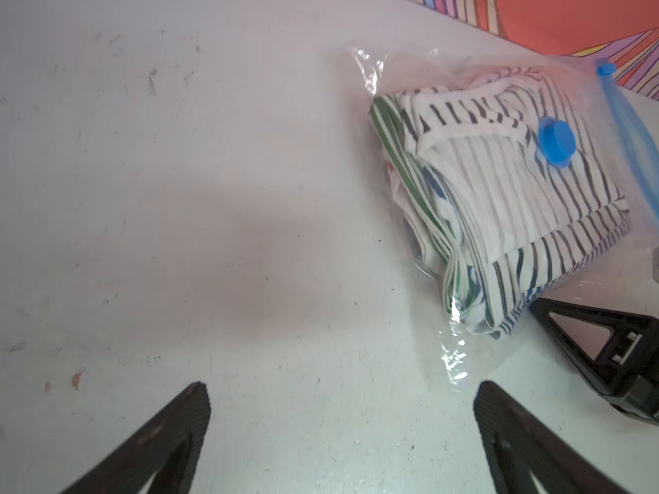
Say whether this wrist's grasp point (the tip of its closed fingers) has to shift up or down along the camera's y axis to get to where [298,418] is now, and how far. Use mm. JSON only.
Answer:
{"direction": "down", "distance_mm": 57}

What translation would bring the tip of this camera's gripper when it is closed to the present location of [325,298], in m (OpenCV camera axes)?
(-0.006, -0.012, 0.117)

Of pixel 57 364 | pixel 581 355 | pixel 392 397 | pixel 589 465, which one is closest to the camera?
pixel 589 465

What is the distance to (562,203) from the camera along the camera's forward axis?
250 mm

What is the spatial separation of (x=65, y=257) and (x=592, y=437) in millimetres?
437

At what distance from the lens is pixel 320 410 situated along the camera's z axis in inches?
7.52

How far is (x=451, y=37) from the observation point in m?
0.35

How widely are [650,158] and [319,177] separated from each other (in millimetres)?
548

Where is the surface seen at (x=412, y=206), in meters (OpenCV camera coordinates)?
(0.065, -0.030, 0.214)

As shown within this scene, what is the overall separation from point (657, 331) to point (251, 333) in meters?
0.31

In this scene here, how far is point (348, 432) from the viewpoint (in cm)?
19.2

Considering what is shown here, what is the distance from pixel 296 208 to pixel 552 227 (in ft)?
0.74

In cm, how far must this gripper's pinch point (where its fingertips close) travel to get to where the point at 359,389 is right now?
11.7

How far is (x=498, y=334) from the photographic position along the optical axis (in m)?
0.23

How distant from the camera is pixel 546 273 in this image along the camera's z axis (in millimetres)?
229

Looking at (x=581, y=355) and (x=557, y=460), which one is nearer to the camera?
(x=557, y=460)

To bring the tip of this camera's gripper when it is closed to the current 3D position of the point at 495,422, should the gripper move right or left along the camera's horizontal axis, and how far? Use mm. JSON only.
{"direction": "right", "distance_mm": 47}

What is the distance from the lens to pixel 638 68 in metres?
0.46

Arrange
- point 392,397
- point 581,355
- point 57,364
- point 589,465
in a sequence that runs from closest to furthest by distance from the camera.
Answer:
point 589,465 → point 57,364 → point 392,397 → point 581,355

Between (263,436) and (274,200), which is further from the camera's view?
(274,200)

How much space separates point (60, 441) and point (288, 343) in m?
0.13

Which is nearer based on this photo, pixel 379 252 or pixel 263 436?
pixel 263 436

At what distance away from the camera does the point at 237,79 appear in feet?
0.79

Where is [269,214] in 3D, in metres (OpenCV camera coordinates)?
(-0.047, -0.024, 0.218)

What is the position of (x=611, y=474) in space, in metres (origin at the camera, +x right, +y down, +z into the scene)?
(0.252, 0.191, 0.241)

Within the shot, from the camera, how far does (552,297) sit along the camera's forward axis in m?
0.27

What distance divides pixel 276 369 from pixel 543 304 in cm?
24.6
